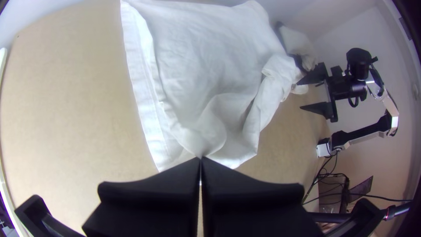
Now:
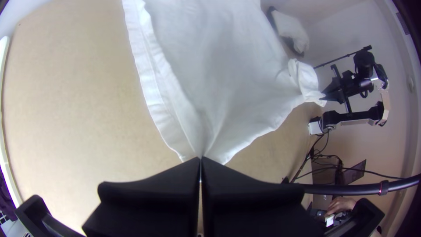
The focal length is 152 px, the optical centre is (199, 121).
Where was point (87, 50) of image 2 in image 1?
[81, 73]
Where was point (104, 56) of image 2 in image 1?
[99, 81]
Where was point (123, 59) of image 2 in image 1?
[119, 86]
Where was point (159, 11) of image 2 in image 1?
[161, 29]
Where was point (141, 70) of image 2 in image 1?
[139, 98]
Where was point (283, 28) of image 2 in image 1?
[291, 45]
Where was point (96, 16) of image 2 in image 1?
[93, 34]
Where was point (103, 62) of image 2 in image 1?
[98, 88]
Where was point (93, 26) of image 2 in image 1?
[89, 46]
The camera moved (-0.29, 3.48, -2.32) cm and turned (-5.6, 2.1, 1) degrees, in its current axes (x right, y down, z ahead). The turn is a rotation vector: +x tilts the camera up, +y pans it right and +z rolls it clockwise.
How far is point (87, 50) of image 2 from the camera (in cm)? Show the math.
Same point in image 1: (81, 73)
Lens distortion: too large to triangulate
Depth ≈ 20.0 cm
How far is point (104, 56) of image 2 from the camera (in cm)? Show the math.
Same point in image 1: (99, 81)
Lens distortion: too large to triangulate
Depth ≈ 21.7 cm
